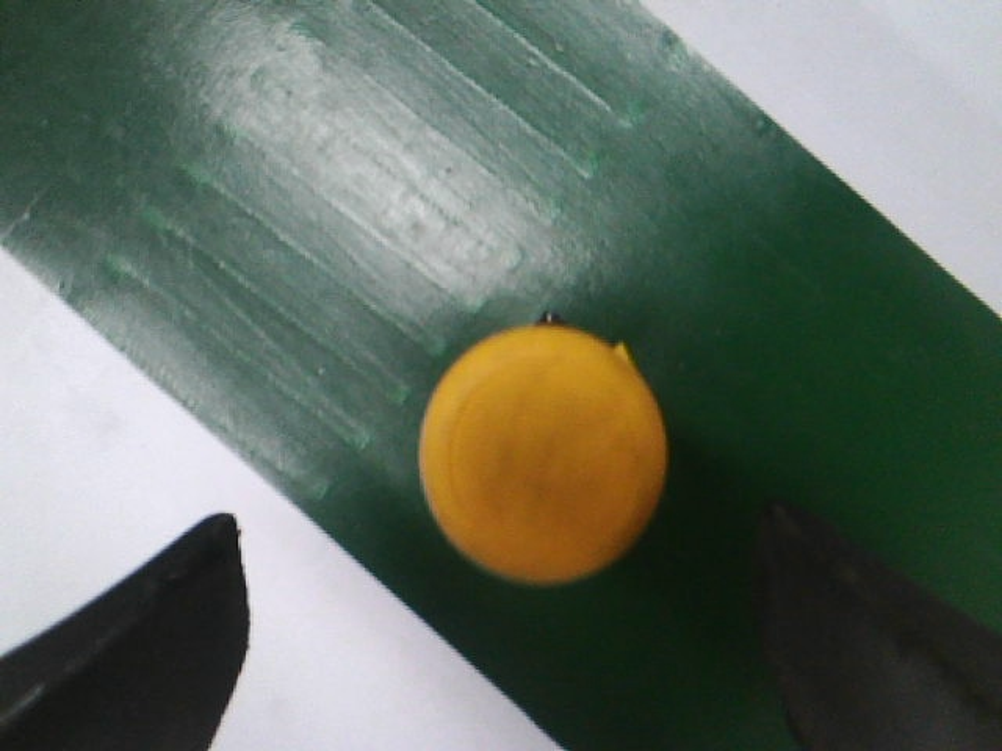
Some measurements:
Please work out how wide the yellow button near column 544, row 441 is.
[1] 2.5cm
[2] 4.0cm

2

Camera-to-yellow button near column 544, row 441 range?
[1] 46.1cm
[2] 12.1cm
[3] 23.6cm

2

